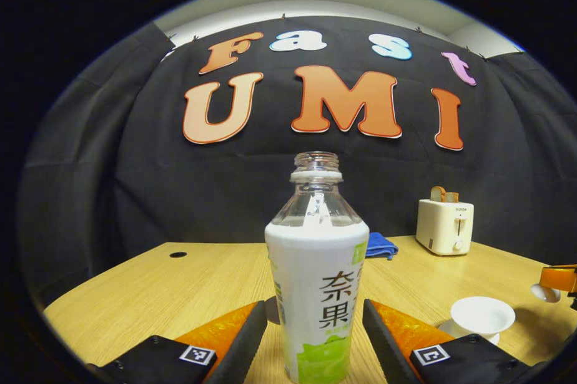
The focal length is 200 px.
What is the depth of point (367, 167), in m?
0.606
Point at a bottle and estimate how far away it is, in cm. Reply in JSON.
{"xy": [318, 231], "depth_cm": 9.7}
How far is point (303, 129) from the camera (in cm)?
55.8
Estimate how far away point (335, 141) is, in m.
0.577
